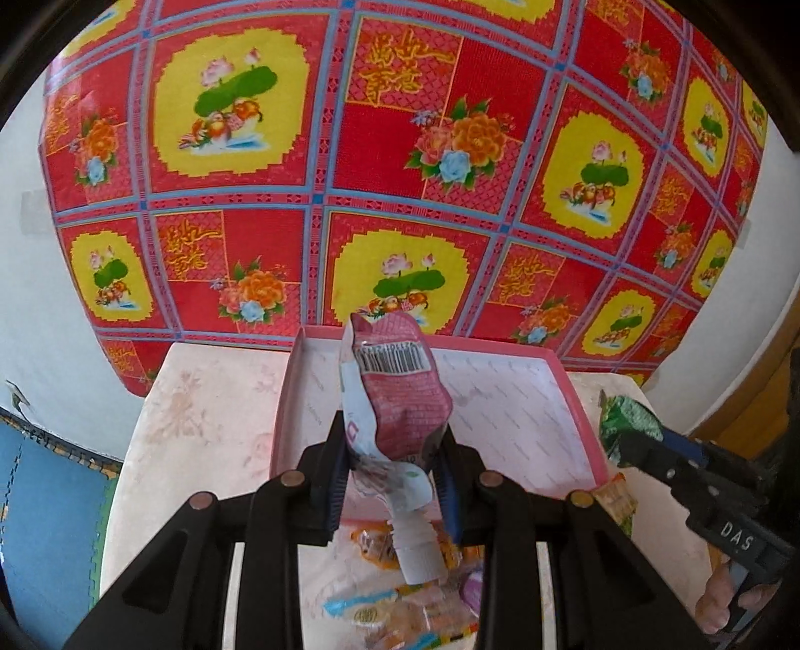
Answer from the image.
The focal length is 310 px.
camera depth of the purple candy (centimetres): 14.6
